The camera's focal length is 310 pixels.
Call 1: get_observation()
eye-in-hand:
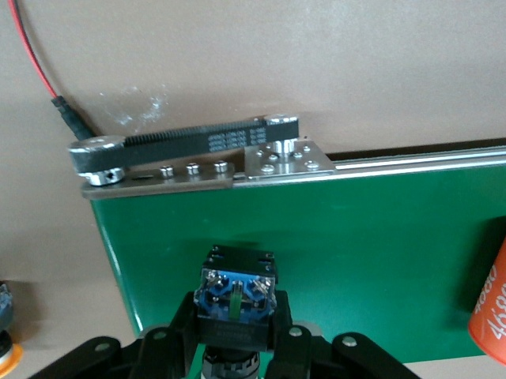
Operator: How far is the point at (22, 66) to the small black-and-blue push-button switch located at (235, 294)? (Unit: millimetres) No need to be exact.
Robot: 196mm
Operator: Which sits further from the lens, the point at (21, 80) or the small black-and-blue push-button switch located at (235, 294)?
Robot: the point at (21, 80)
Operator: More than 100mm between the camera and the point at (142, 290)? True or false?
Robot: true
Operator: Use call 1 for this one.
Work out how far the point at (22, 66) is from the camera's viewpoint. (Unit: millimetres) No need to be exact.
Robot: 193mm
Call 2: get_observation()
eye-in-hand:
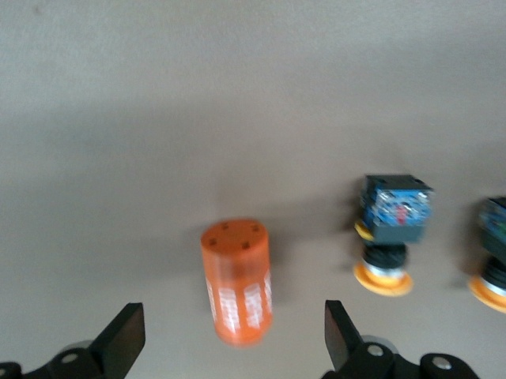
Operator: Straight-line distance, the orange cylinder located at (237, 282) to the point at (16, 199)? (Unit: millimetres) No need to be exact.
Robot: 163mm
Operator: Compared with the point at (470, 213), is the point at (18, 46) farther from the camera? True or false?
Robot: false
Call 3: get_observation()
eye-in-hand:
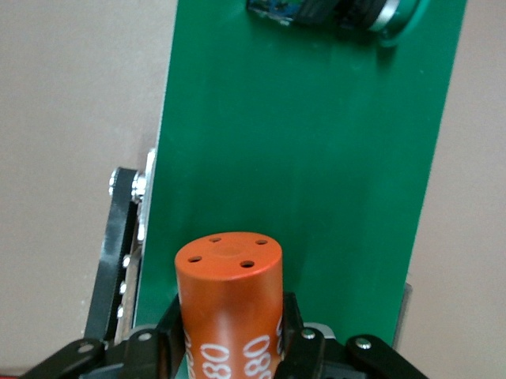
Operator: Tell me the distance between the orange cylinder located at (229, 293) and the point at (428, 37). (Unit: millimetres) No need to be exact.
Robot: 166mm
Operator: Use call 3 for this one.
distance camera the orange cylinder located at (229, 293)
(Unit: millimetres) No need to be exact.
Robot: 112mm
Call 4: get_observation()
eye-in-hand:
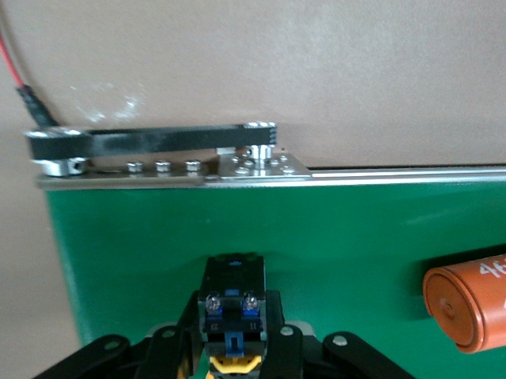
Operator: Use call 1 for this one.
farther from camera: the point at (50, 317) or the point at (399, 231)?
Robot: the point at (50, 317)
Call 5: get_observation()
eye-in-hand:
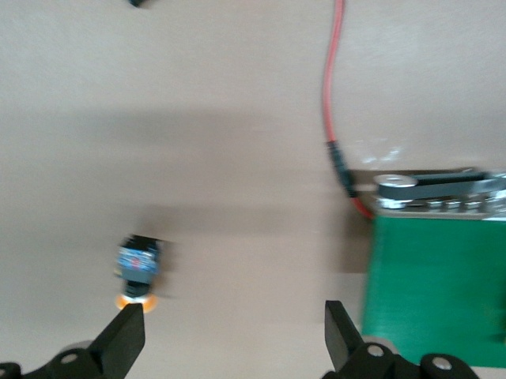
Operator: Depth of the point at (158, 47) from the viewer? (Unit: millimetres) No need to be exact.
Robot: 267mm
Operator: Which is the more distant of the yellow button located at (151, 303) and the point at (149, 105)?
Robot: the yellow button located at (151, 303)
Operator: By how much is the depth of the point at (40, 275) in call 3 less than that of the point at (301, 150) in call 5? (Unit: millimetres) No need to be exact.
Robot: 78mm
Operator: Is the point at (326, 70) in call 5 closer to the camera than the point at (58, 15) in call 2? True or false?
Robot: false
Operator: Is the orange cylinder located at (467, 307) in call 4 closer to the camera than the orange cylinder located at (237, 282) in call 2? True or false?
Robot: true
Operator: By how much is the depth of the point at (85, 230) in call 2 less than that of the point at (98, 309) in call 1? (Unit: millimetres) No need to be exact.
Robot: 53mm
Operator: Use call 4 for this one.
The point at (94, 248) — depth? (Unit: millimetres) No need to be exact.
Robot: 157mm
